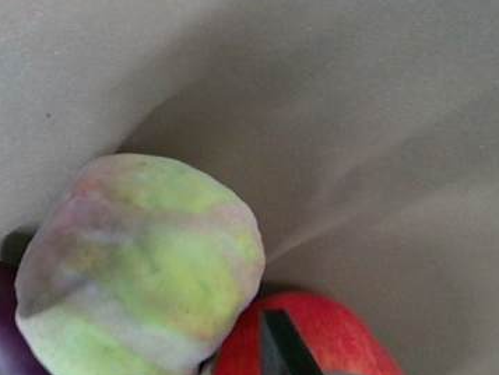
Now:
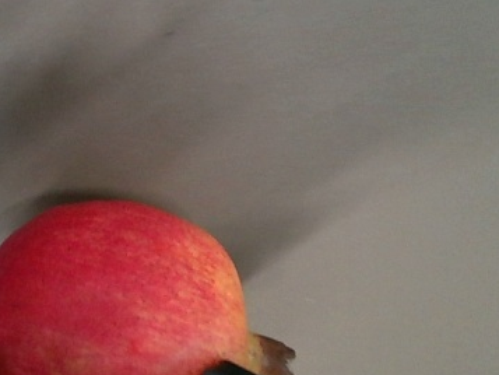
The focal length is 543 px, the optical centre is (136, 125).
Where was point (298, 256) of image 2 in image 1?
out of view
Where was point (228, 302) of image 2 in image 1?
moved
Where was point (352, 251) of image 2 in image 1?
out of view
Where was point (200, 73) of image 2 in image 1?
out of view
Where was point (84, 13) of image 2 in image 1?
out of view
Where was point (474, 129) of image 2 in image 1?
out of view
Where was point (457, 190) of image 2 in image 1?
out of view
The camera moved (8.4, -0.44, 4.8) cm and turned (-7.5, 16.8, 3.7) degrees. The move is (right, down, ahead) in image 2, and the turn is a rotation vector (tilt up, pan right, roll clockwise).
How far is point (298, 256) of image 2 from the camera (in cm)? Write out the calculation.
In image 1: out of view, so can't triangulate
Depth ≈ 19.1 cm
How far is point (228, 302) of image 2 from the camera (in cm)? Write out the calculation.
In image 1: it moved, so can't triangulate
Depth ≈ 13.3 cm
